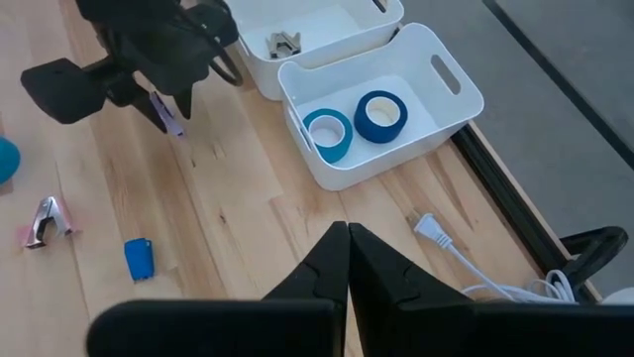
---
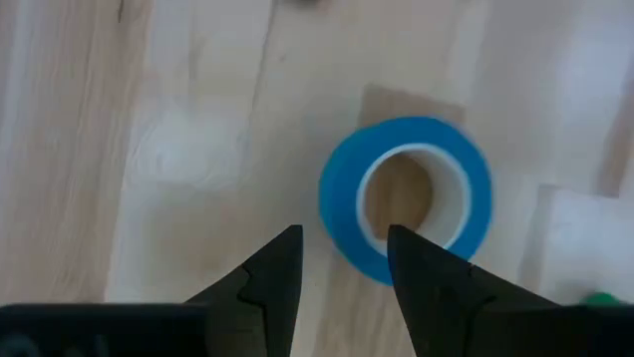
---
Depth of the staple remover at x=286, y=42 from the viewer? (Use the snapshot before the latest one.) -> 42 centimetres
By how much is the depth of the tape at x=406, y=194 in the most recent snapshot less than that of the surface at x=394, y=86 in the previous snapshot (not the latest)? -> 29 centimetres
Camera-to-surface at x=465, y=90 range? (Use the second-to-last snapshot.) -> 36 centimetres
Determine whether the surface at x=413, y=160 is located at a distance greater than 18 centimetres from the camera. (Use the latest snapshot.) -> no
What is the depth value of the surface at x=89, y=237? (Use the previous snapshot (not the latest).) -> 33 centimetres
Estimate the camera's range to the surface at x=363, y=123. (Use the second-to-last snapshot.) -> 39 centimetres
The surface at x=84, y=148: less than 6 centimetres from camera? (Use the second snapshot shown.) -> no
